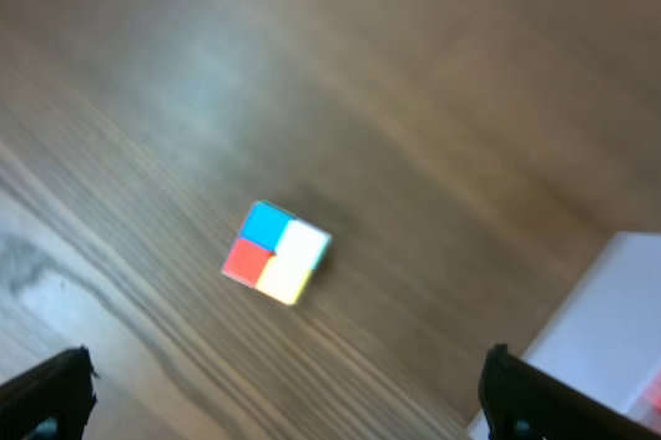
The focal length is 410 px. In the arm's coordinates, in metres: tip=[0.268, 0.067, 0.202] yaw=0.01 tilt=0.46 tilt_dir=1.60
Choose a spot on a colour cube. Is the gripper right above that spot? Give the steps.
Colour cube: pixel (278, 249)
Spot straight below the gripper: (290, 277)
Gap right in the picture: about -0.007 m
Gap up in the picture: about 0.019 m
Picture right, in the arm's axes = (cos(yaw), sin(yaw)) = (cos(0.01), sin(0.01)) = (1.000, 0.010)
Picture up, in the arm's axes = (-sin(yaw), cos(yaw)) = (-0.010, 1.000)
Move = gap right * picture right + gap up * picture up = -0.007 * (1.000, 0.010) + 0.019 * (-0.010, 1.000) = (-0.007, 0.019) m
Target = tip + move = (0.268, 0.067) + (-0.007, 0.019) = (0.261, 0.086) m
Distance to move = sqrt((-0.007)^2 + 0.019^2) = 0.02025 m
Lined up (within 0.02 m)? 0.02025 >= 0.02, so no
